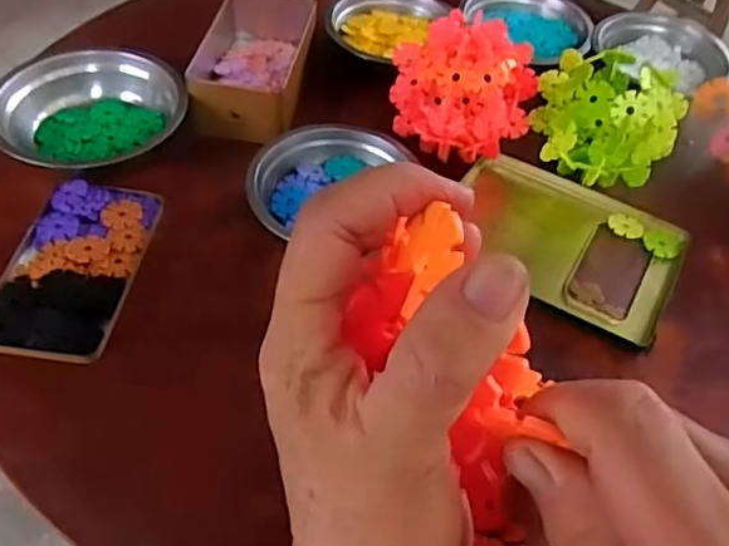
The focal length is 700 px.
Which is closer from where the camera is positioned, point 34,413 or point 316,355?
point 316,355

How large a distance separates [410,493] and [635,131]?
18.78 inches

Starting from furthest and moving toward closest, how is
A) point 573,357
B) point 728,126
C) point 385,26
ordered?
point 385,26
point 728,126
point 573,357

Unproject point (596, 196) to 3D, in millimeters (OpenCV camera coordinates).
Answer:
(207, -69, 625)

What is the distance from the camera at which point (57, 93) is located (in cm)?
61.8

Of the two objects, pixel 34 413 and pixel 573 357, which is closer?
pixel 34 413

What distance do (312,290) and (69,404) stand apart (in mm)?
347

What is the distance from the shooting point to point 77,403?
0.465m

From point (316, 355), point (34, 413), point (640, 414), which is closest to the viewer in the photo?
point (640, 414)

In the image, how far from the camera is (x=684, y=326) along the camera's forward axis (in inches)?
21.87

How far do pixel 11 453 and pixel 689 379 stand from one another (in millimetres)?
474

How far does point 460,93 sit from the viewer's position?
0.563 m

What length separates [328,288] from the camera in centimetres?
18.2

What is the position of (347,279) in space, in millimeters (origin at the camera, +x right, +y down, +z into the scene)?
(-4, 2, 184)

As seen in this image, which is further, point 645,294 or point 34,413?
point 645,294

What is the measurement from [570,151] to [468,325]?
50.3 cm

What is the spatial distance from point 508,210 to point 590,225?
0.230 ft

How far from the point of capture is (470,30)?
1.862 ft

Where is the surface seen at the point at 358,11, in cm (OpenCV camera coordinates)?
(-0.6, -27.6, 73.8)

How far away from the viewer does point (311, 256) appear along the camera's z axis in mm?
182

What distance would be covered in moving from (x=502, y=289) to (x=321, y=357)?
51 mm

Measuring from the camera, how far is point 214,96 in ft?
2.022

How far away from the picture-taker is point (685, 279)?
59.2 cm
